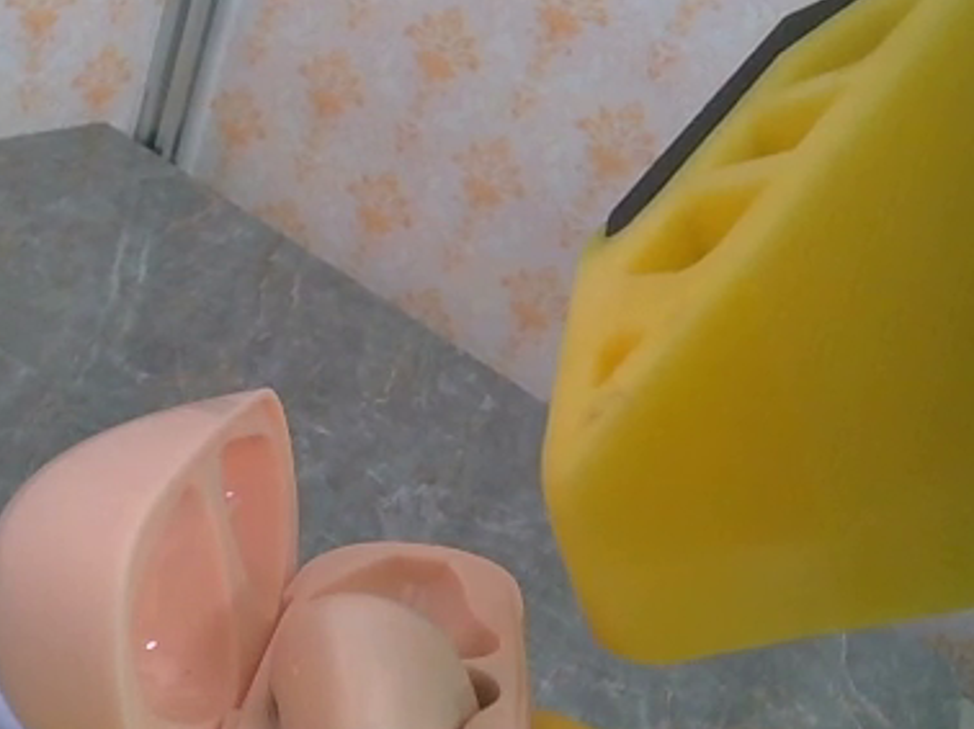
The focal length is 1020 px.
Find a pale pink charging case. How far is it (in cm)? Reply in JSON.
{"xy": [150, 619], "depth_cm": 6.9}
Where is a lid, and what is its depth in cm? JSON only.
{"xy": [140, 562], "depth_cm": 6.5}
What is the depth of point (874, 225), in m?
0.074
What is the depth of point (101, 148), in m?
0.757
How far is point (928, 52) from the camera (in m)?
0.075
